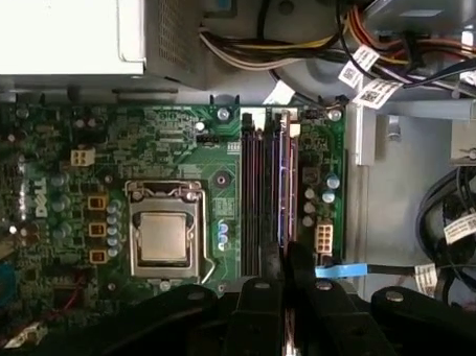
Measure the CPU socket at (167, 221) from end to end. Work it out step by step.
Real size ~ 6.6 cm
Edge pixels: (165, 181), (171, 278)
Size in pixels = sqrt((171 - 165)**2 + (278 - 181)**2) = 97 px
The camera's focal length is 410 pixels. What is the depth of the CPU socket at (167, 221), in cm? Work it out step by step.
Distance from the camera = focal length * real size / size in pixels = 410 * 6.6 / 97 = 27.9 cm
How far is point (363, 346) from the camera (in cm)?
8.3
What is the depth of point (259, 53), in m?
0.263
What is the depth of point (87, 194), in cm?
27.3
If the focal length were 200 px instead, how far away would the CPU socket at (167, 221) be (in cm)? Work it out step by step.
Distance from the camera = focal length * real size / size in pixels = 200 * 6.6 / 97 = 13.6 cm
